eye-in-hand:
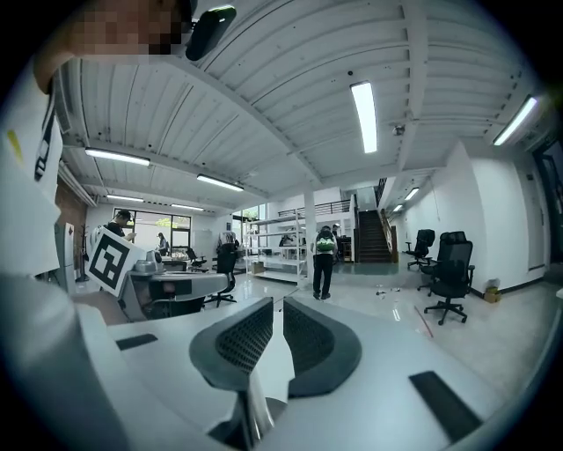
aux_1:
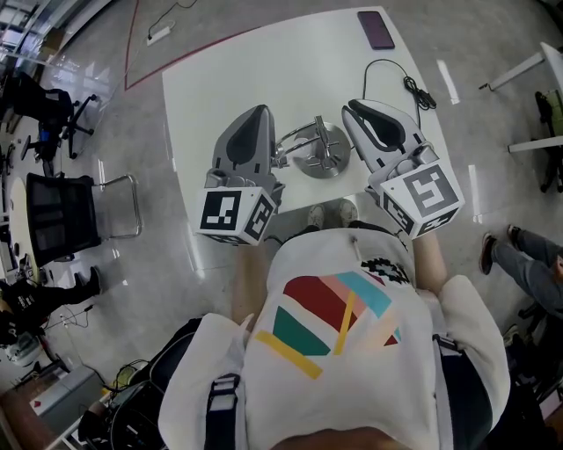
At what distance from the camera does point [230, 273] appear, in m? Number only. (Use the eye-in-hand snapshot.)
2.19
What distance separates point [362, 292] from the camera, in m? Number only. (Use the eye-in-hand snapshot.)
2.52
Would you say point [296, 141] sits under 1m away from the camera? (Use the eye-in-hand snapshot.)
no
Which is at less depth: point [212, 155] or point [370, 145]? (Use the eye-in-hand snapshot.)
point [370, 145]
